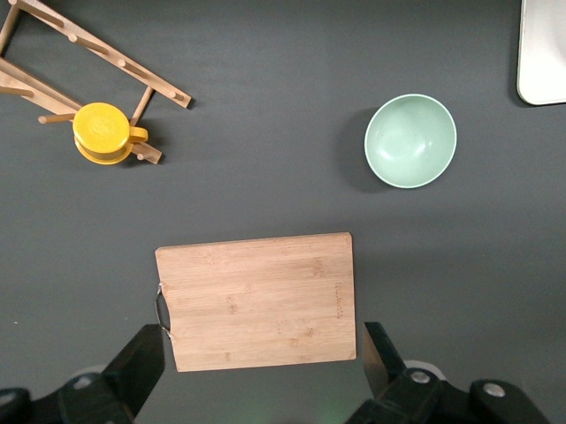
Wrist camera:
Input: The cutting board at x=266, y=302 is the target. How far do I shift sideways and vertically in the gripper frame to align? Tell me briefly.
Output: Move the gripper 2.3 centimetres left and 12.6 centimetres down.
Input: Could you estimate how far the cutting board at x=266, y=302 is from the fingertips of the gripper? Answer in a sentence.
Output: The distance separating the cutting board at x=266, y=302 from the fingertips is 44.0 centimetres.
